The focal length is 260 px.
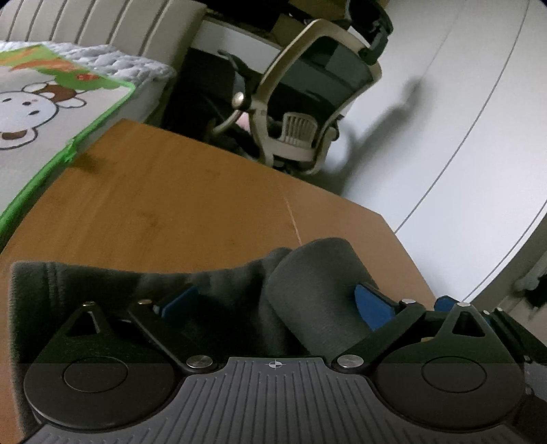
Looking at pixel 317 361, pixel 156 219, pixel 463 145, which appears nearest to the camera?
pixel 317 361

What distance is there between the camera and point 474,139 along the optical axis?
0.63 m

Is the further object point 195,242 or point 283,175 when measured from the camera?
point 283,175

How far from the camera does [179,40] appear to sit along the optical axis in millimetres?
848

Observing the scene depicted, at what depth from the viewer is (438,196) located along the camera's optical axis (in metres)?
0.75

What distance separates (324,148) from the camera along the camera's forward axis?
1.04 m

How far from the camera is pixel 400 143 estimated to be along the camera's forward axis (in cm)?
94.9

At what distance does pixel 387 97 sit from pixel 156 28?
1129 millimetres

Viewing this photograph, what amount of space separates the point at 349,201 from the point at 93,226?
429mm

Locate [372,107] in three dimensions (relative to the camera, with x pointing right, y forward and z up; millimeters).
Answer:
(500, 1148, 609)

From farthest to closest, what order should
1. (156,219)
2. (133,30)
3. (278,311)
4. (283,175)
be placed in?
(133,30), (283,175), (156,219), (278,311)

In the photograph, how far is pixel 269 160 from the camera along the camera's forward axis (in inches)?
32.30

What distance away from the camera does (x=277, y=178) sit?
399mm

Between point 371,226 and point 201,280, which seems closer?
point 201,280

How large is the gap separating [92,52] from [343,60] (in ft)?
3.01

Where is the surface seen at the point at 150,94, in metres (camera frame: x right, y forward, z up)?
(-0.393, 0.666, 0.416)

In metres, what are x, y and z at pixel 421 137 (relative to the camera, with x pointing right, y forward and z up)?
(0.579, 0.847, 0.349)

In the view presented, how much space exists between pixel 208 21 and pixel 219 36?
101 millimetres

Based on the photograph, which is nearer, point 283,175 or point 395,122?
point 283,175

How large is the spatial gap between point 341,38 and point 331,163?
80.7 centimetres

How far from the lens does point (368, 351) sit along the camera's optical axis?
0.07m

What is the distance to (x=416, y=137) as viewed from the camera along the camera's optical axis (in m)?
0.87

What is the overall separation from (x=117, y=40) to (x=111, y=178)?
1086mm
